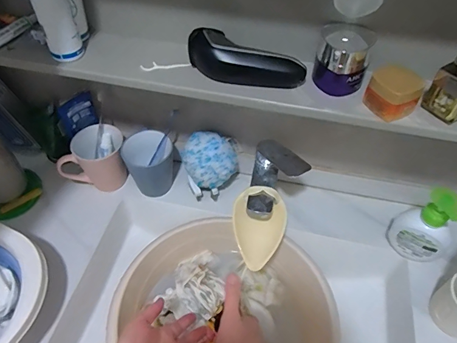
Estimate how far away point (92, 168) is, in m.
0.68
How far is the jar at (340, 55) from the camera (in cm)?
48.7
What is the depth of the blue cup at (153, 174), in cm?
70.7
